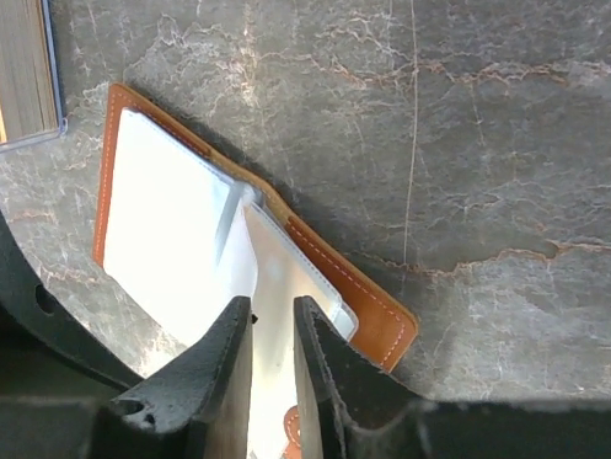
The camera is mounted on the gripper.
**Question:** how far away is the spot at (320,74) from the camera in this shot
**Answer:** Seen from the camera, the spot at (320,74) lies at a depth of 17.2 centimetres.

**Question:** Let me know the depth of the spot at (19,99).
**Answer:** The range from the camera to the spot at (19,99) is 23.1 centimetres.

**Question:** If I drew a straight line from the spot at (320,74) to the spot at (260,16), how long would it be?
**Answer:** The segment joining the spot at (320,74) and the spot at (260,16) has a length of 2.9 centimetres.

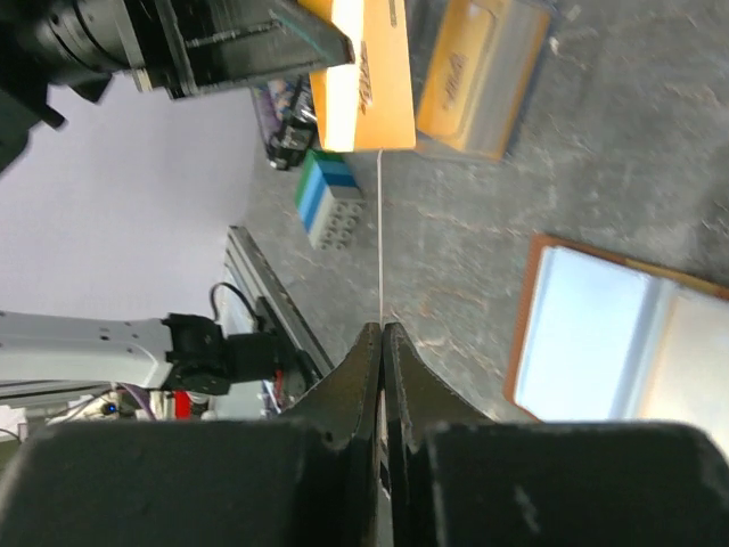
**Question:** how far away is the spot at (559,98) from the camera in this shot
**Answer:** Seen from the camera, the spot at (559,98) lies at a depth of 26.3 centimetres.

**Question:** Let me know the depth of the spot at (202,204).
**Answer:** The range from the camera to the spot at (202,204) is 82.2 centimetres.

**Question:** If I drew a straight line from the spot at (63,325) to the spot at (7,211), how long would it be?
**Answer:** The segment joining the spot at (63,325) and the spot at (7,211) has a length of 32.5 centimetres.

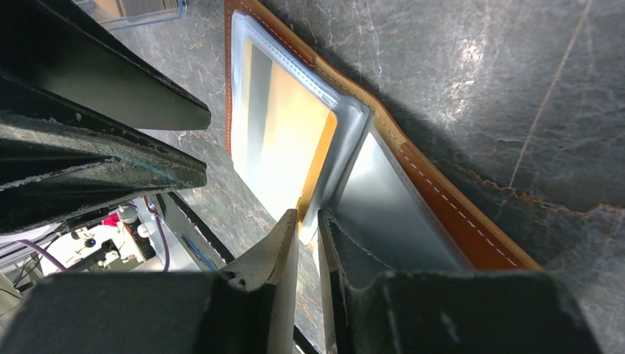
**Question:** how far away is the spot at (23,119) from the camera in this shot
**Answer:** Seen from the camera, the spot at (23,119) lies at a depth of 8.9 centimetres.

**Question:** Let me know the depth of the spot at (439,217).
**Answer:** The range from the camera to the spot at (439,217) is 9.6 centimetres.

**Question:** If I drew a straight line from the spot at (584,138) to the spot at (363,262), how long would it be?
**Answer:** The segment joining the spot at (584,138) and the spot at (363,262) has a length of 5.6 centimetres.

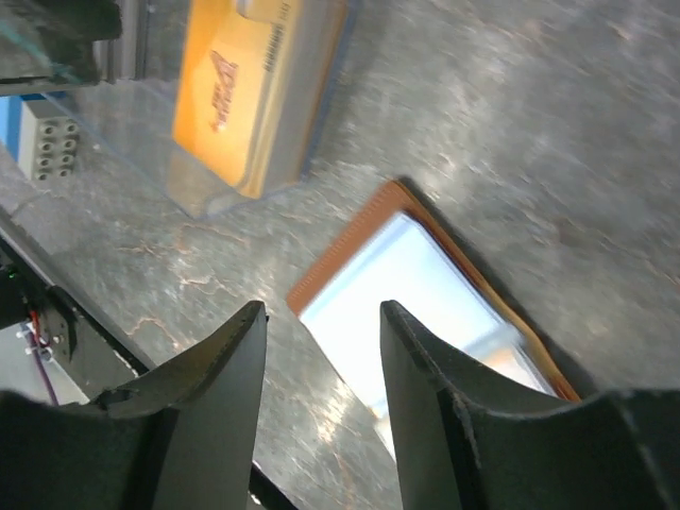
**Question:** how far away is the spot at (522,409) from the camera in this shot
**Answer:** Seen from the camera, the spot at (522,409) lies at a depth of 6.5 centimetres.

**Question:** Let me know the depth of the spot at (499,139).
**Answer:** The range from the camera to the spot at (499,139) is 16.7 centimetres.

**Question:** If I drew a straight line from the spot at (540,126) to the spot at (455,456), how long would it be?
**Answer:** The segment joining the spot at (540,126) and the spot at (455,456) has a length of 12.7 centimetres.

